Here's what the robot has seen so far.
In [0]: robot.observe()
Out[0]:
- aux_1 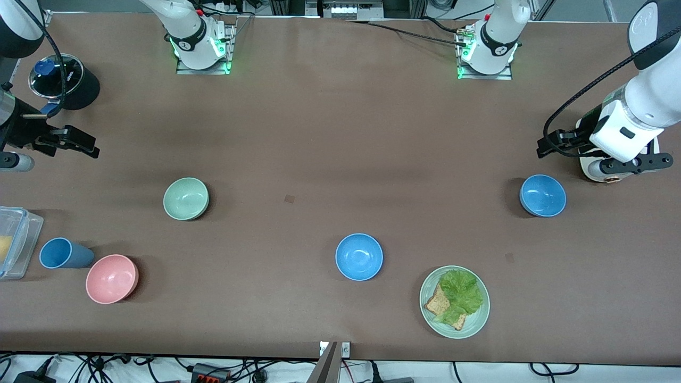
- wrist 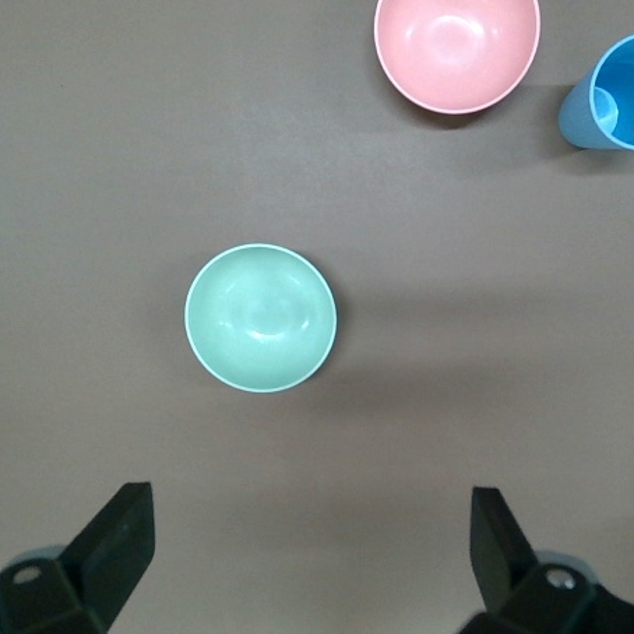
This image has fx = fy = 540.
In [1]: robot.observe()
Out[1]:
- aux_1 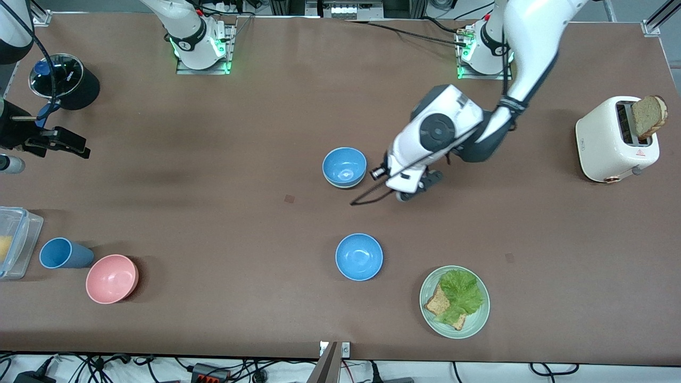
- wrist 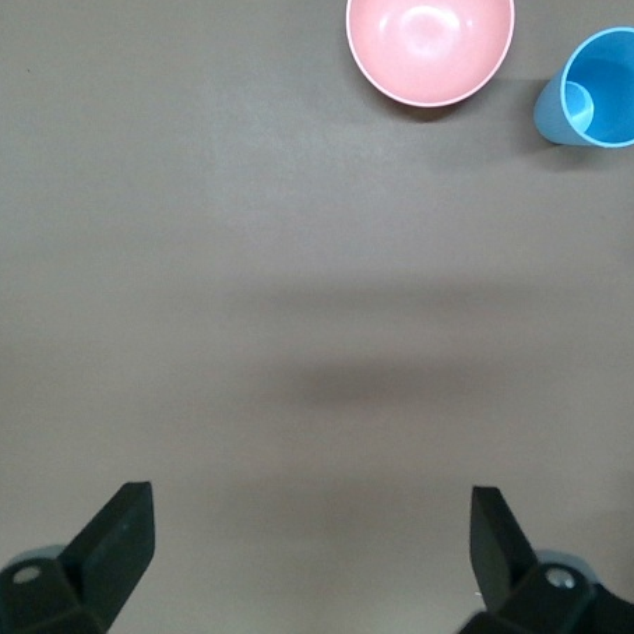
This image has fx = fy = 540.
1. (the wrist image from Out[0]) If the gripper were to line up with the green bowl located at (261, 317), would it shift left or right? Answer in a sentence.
For alignment with the green bowl located at (261, 317), the direction of travel is left.
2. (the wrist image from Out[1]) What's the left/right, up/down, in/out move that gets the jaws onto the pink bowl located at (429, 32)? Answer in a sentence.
The TCP reaches the pink bowl located at (429, 32) after a tool-frame translation of 8.1 centimeters right, 25.6 centimeters up and 33.5 centimeters forward.
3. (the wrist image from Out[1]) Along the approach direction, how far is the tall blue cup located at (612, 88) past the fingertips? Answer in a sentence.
The axial distance from the jaws to the tall blue cup located at (612, 88) is 31.3 centimeters.
